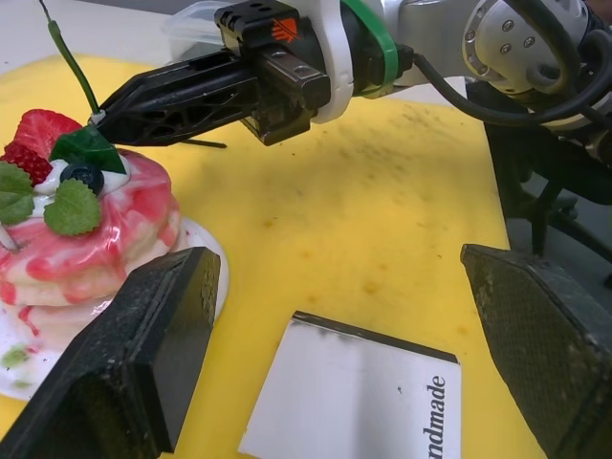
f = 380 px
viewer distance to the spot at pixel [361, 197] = 27.7 cm.
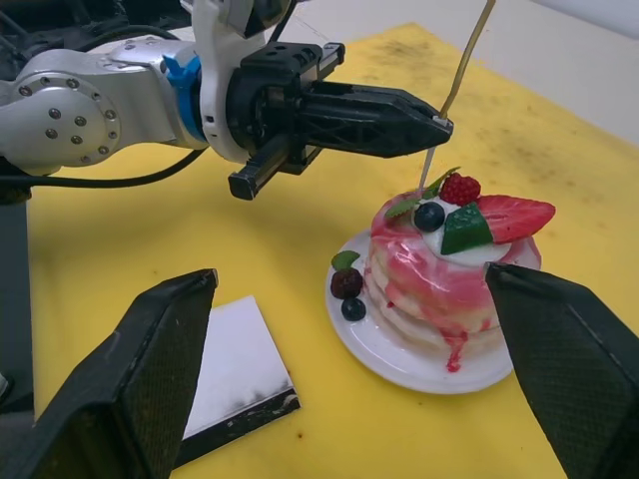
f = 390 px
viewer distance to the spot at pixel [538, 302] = 7.8 cm.
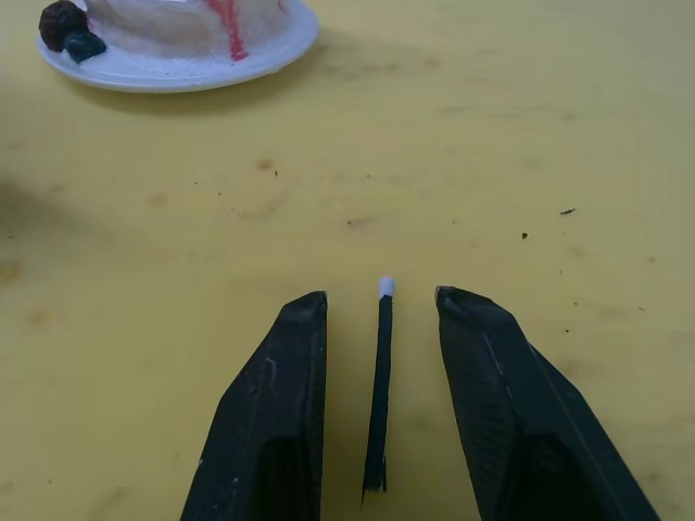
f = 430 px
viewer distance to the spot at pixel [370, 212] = 13.3 cm.
